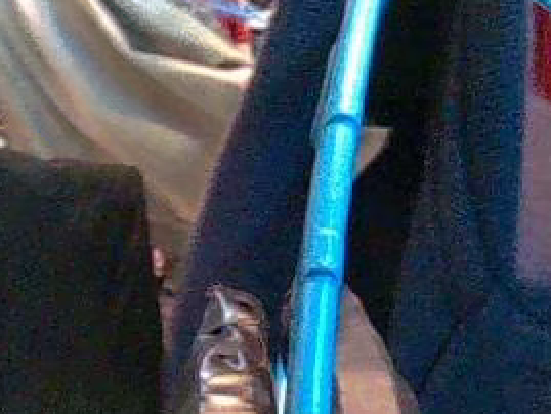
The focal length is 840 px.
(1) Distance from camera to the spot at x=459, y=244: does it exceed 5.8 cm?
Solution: Yes
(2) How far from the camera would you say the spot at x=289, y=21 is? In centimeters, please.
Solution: Roughly 13 cm
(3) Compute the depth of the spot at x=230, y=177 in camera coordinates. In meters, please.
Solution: Roughly 0.14 m
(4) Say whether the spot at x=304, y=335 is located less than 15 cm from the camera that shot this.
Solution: Yes
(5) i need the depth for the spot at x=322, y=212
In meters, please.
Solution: Roughly 0.08 m
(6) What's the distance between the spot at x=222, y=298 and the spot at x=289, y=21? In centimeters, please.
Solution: Roughly 6 cm
